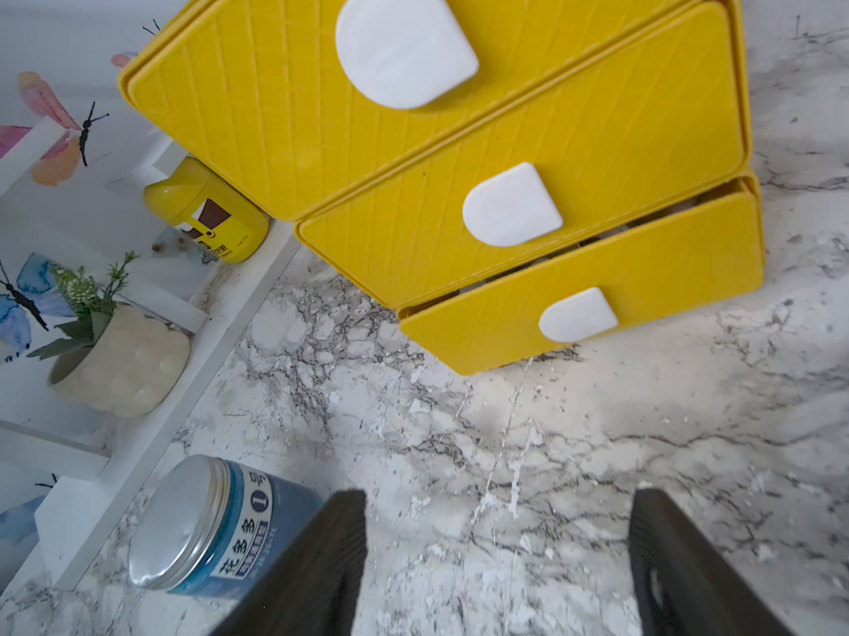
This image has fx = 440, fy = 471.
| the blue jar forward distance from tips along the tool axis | 94 mm. |
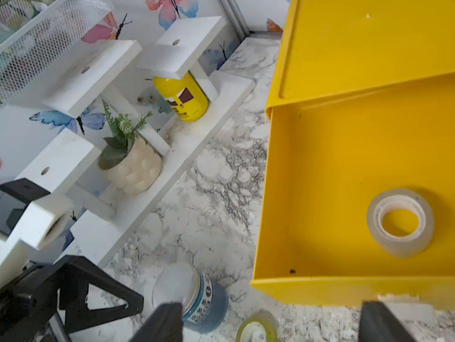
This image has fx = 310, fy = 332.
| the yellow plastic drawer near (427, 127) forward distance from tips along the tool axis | 192 mm. |
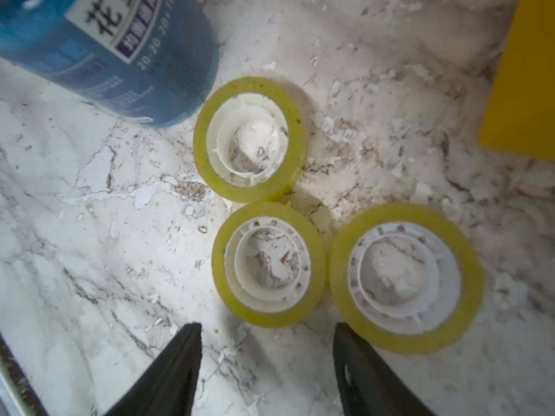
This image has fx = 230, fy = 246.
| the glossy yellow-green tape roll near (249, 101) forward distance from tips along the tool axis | 44 mm. |
